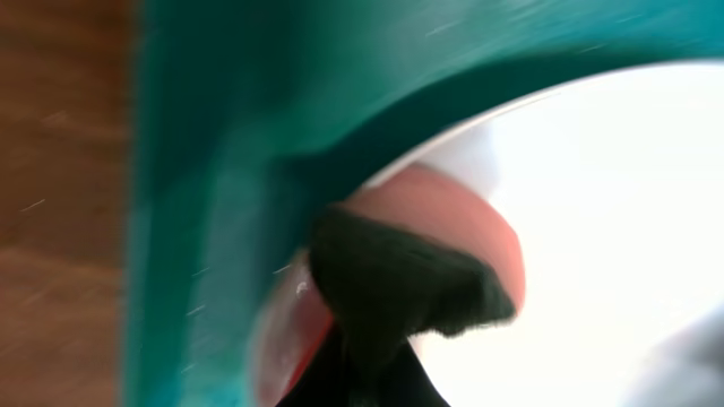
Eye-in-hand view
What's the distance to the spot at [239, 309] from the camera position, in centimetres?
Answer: 11.6
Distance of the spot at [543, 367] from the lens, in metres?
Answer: 0.133
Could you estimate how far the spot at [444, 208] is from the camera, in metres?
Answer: 0.098
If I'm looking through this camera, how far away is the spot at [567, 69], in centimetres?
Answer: 8.5
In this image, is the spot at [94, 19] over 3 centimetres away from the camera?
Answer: Yes
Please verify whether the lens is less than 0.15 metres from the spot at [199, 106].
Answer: Yes
